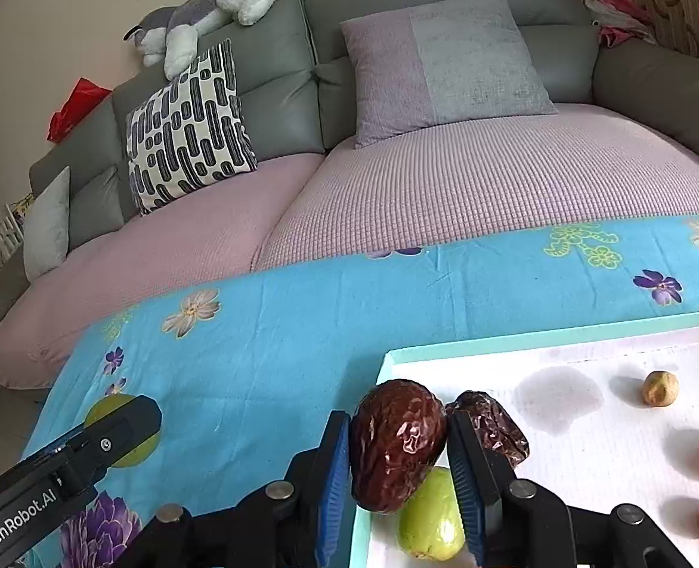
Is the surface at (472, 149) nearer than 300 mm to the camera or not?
no
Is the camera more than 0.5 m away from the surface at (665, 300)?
no
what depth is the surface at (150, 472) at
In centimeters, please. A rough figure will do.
26 cm
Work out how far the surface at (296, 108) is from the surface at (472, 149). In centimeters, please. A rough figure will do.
56 cm
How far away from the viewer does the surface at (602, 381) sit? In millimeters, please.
195 mm
